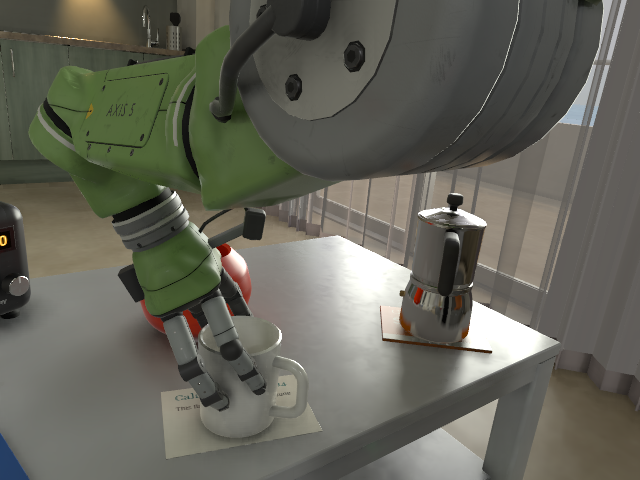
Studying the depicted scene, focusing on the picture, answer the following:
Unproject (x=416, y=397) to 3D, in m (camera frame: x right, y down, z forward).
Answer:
(0.110, 0.180, 0.553)

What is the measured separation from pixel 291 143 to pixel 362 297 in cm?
66.6

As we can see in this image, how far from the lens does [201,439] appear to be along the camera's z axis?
0.46 meters

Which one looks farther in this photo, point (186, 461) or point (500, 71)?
point (186, 461)

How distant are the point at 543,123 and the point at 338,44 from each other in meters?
0.08

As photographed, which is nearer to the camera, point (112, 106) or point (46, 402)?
point (112, 106)

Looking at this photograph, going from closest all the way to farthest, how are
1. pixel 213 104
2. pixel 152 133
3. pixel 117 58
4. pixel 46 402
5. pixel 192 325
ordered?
pixel 213 104 < pixel 152 133 < pixel 46 402 < pixel 192 325 < pixel 117 58

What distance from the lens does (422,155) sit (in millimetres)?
136

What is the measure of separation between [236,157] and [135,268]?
25.4 cm

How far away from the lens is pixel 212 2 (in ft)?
11.79

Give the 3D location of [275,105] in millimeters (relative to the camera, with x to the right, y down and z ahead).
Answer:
(-14, -43, 154)

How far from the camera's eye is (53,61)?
2961 mm

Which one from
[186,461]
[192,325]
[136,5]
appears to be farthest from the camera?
[136,5]

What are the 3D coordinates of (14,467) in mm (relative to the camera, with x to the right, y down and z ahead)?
(-257, 191, 407)

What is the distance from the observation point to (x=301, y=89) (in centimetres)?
14.2

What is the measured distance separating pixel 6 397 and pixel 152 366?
14.4cm

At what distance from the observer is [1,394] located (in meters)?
0.50

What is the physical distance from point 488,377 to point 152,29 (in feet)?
12.96

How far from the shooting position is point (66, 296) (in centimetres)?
71.6

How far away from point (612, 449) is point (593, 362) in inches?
13.05

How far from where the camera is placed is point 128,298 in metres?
0.73

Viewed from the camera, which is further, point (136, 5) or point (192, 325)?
point (136, 5)

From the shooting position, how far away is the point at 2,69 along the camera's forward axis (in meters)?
2.83
